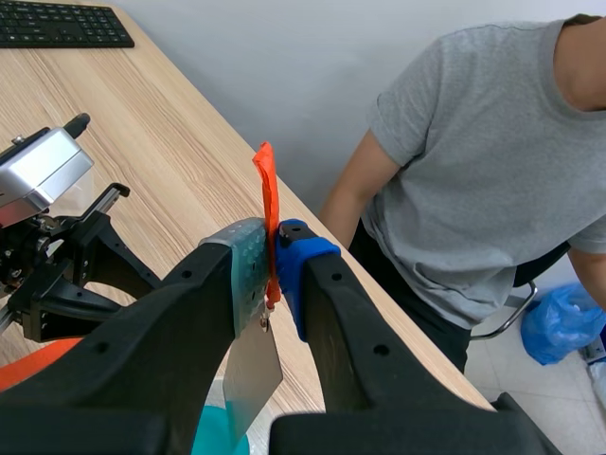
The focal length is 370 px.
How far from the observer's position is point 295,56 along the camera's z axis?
0.86 meters

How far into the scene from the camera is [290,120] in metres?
0.99

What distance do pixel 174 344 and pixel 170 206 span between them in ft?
1.51

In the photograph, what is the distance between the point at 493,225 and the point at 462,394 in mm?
331

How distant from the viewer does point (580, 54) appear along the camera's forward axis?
0.52m

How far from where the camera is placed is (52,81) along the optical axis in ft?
1.88

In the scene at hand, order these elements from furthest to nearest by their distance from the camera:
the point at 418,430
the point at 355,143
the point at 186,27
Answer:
the point at 355,143, the point at 186,27, the point at 418,430

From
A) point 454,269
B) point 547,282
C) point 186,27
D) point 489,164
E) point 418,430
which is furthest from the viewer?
point 547,282

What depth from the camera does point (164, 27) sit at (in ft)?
2.66

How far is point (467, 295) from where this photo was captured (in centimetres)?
78.9

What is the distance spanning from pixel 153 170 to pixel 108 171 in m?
0.06

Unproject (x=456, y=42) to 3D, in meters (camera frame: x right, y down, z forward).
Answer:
(0.249, -0.308, 0.616)

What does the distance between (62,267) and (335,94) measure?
82.6cm

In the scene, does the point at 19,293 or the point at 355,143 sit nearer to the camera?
the point at 19,293

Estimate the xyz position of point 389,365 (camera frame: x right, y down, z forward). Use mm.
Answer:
(14, 24, 64)

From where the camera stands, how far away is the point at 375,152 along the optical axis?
700 mm

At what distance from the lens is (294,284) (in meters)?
0.11

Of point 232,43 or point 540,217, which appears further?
point 232,43

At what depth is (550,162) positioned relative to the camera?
0.60 m

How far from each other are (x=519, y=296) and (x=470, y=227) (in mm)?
1147

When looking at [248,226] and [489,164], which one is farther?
[489,164]

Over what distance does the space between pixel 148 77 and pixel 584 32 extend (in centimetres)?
70.1

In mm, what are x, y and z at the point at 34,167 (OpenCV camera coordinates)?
(-131, -28, 174)
